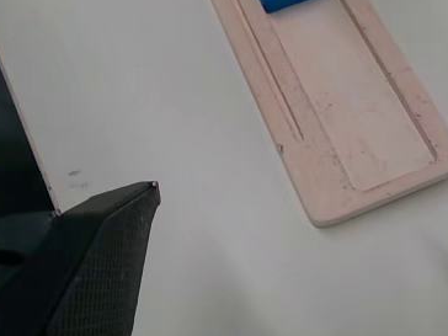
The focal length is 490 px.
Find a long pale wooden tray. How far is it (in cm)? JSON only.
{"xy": [361, 136], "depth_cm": 20.0}
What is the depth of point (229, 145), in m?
0.202
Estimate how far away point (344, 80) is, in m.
0.211
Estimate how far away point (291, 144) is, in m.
0.199
